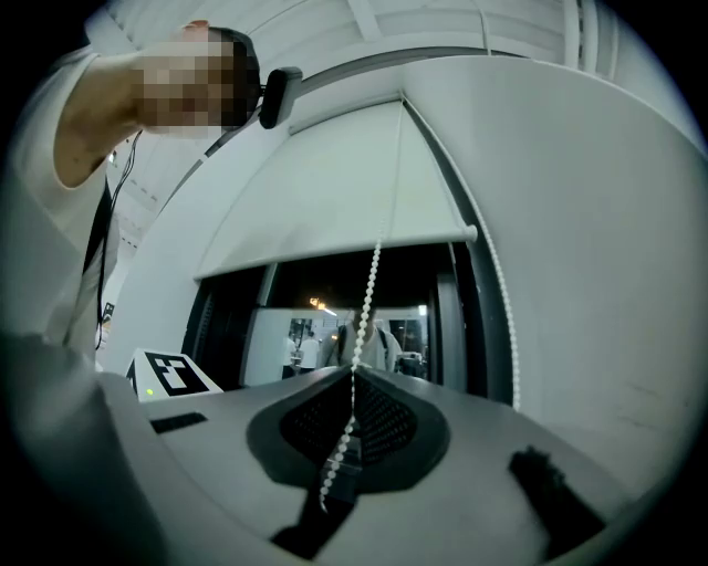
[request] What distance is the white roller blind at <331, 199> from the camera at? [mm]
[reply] roughly 328 mm
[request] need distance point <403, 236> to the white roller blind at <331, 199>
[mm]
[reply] roughly 190 mm
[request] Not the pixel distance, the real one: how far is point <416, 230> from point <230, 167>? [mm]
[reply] roughly 801 mm
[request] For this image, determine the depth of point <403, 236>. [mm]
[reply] roughly 230 mm
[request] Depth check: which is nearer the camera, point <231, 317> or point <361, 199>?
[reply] point <361, 199>
